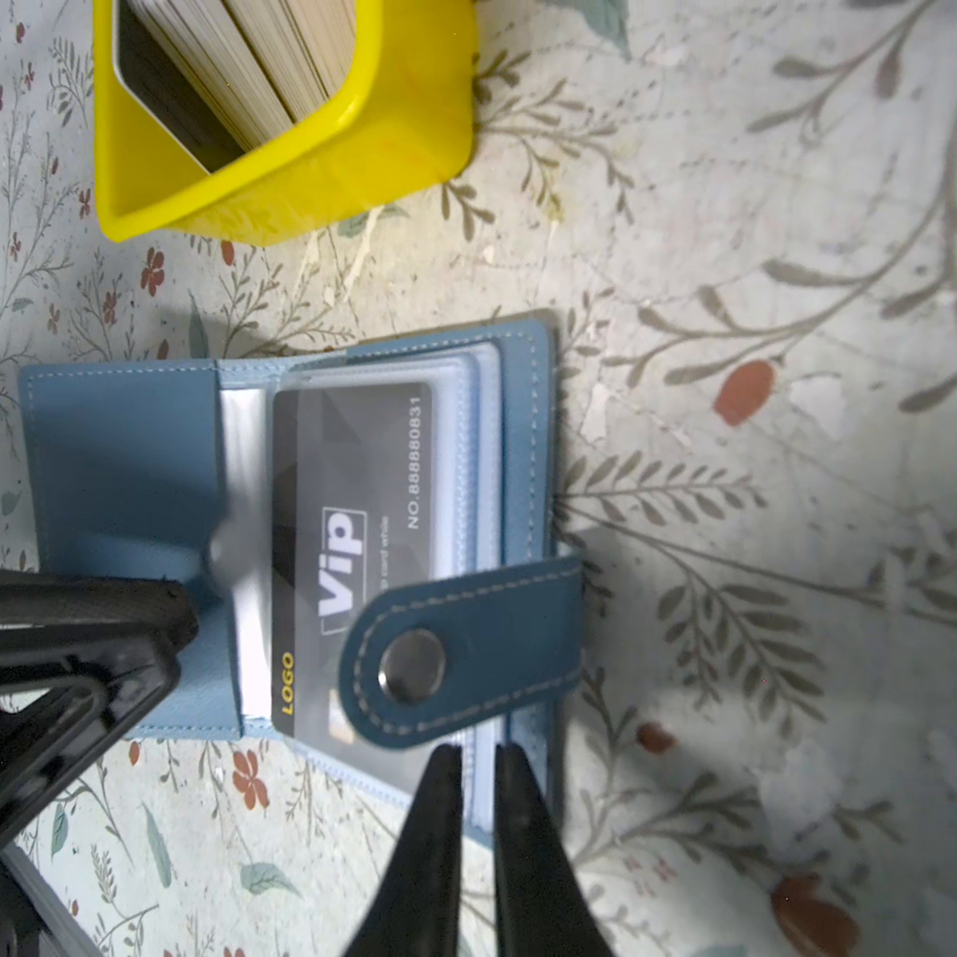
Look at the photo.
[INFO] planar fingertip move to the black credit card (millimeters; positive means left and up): [29, 41]
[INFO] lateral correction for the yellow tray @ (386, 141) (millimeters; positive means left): 19
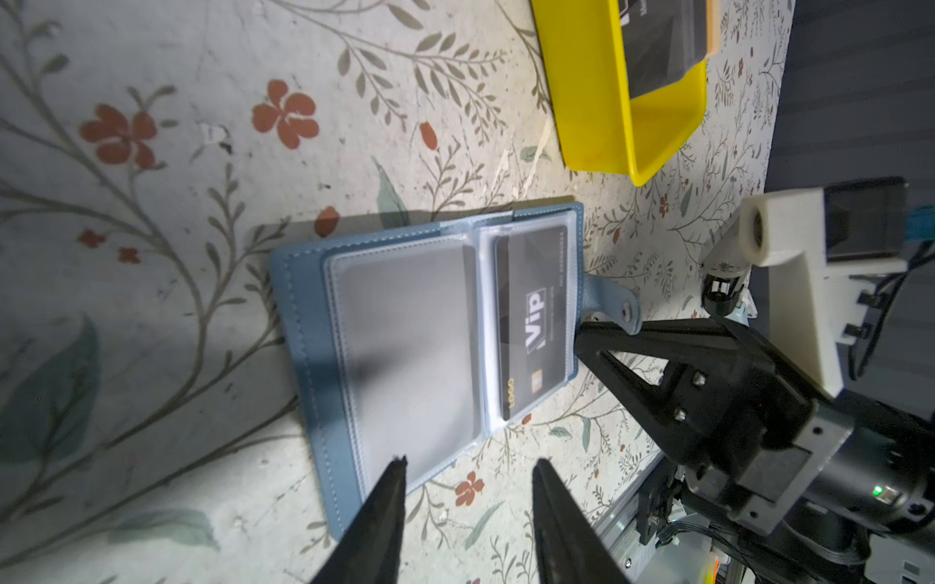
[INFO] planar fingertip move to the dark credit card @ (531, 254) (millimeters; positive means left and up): [-32, 32]
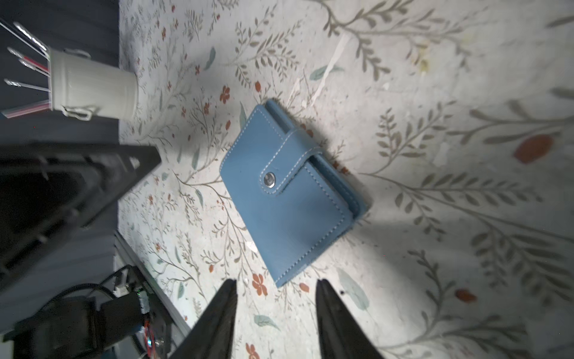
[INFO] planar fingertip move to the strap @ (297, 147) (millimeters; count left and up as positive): [-11, 48]
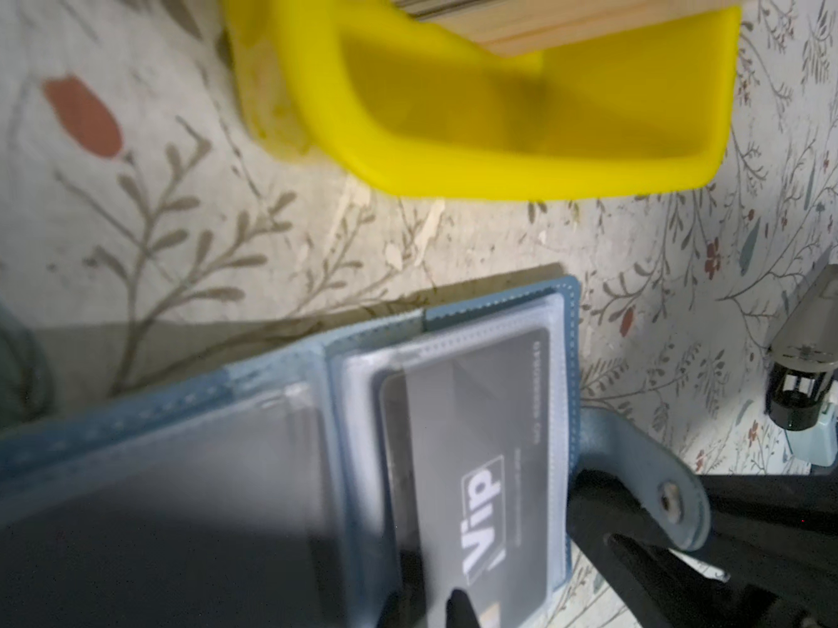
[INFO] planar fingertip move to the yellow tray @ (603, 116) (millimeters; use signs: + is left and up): [-41, 94]
